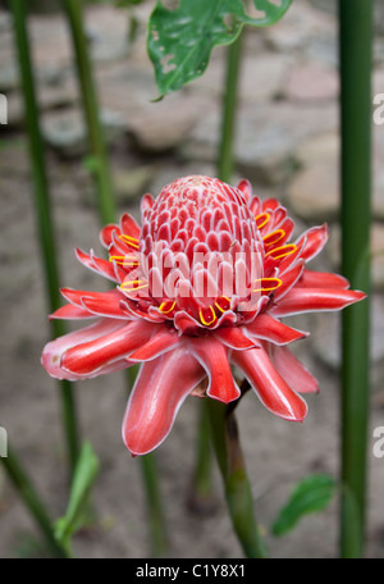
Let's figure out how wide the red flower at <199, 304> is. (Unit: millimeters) Just about 147 millimeters.
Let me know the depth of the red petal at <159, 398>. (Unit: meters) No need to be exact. It's 0.49 meters away.
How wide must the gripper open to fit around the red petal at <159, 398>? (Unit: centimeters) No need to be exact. 2 centimeters
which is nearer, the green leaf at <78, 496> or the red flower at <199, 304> The red flower sits closer.
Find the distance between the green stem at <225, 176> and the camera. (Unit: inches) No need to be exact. Approximately 34 inches.
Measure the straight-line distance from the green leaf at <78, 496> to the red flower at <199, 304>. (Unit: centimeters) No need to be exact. Estimated: 16 centimeters.
